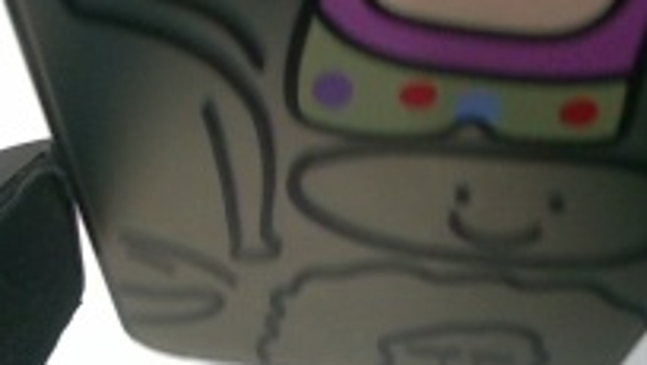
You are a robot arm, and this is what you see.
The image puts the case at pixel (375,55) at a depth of 2.2 inches.
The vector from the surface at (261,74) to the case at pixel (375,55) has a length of 0.4 inches.
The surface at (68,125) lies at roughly 2.7 inches from the camera.
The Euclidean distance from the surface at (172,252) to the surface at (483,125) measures 1.6 inches.
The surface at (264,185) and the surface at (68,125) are 0.8 inches apart.
